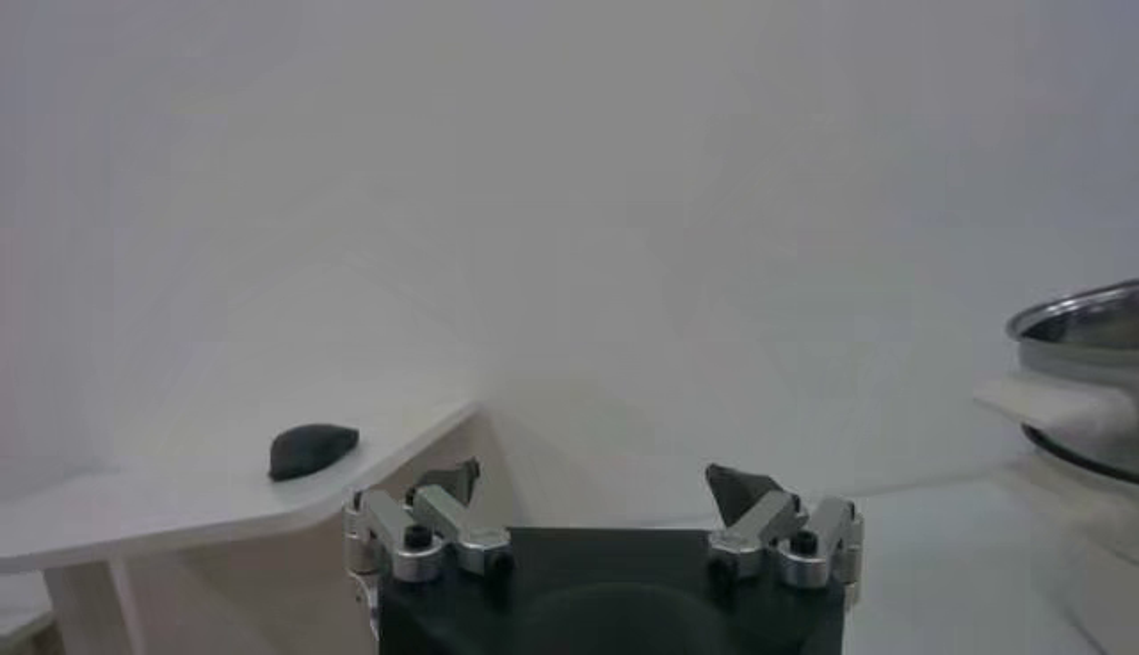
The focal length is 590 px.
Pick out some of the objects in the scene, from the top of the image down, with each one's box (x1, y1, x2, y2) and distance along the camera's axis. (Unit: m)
1. white pot with lid: [975, 279, 1139, 653], 0.328 m
2. black computer mouse: [269, 424, 359, 481], 0.554 m

